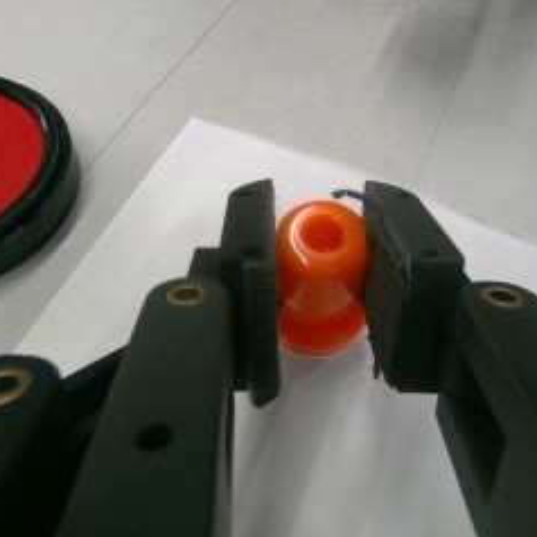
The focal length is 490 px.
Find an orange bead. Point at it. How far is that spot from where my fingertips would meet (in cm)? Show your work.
Where the fingertips would meet: pixel (306, 249), depth ≈ 10.8 cm
Orange bead: pixel (321, 231), depth ≈ 9.0 cm
Forward = object depth - fingertip depth = 9.0 - 10.8 = -1.8 cm
Right of the fingertips ≈ 0.2 cm
Down from the fingertips ≈ -0.3 cm
Straight-line distance = √(forward² + right² + down²) = √((-1.8)² + 0.2² + (-0.3)²) = 1.8 cm
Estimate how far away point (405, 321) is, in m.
0.077
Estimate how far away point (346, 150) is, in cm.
15.7
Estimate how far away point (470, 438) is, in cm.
6.9
